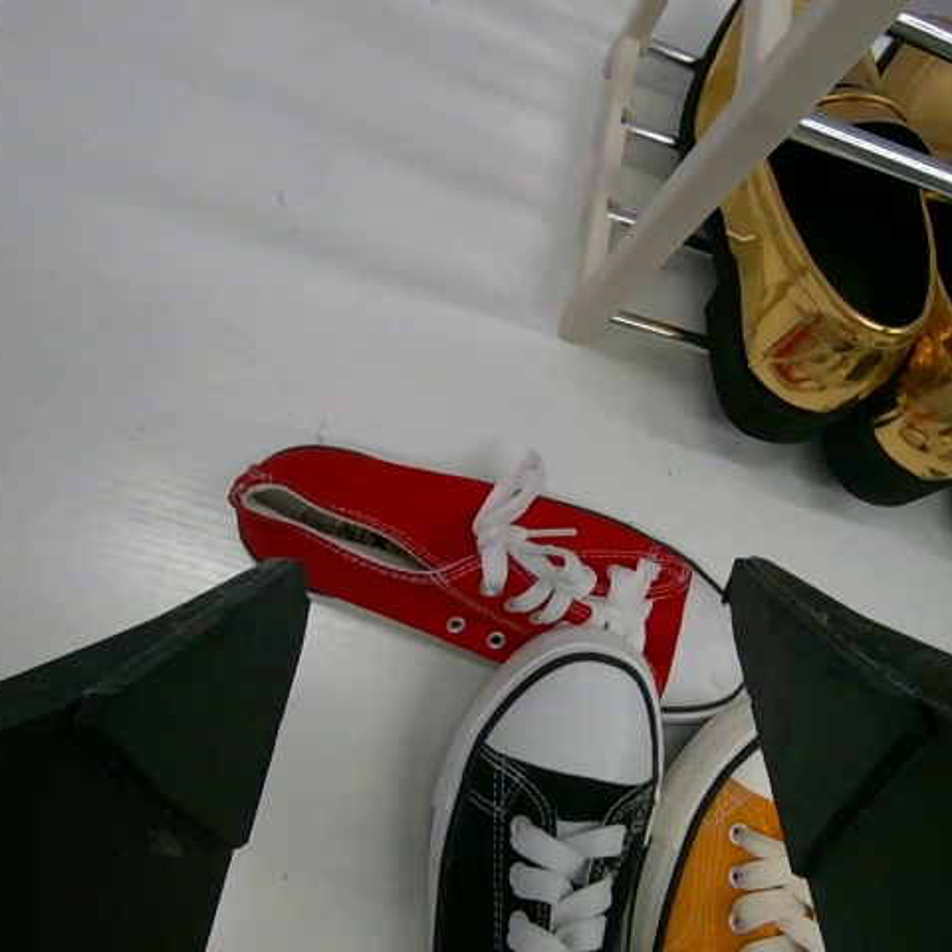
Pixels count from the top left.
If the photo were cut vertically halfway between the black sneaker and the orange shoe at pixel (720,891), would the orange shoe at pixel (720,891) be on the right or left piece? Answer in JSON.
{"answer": "right"}
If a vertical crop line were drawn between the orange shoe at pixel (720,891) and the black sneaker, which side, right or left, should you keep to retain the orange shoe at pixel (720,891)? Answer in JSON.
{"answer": "right"}
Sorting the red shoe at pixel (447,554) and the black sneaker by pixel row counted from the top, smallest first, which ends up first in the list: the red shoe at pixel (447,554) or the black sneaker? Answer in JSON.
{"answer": "the red shoe"}
